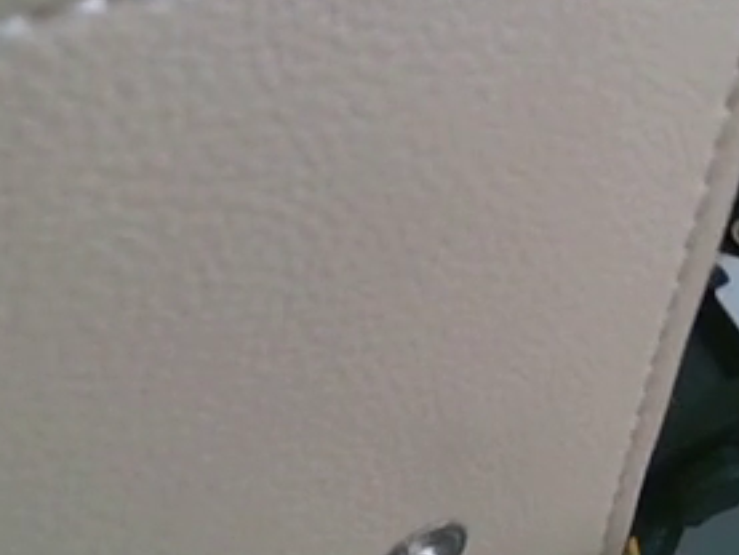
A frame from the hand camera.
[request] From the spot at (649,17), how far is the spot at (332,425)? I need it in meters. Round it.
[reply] 0.03
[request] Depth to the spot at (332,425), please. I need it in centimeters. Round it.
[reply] 7
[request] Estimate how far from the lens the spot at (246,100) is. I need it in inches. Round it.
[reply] 2
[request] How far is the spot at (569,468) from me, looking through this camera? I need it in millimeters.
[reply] 88
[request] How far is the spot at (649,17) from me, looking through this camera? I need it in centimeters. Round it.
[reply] 6
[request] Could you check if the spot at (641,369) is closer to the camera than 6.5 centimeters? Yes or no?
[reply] No.
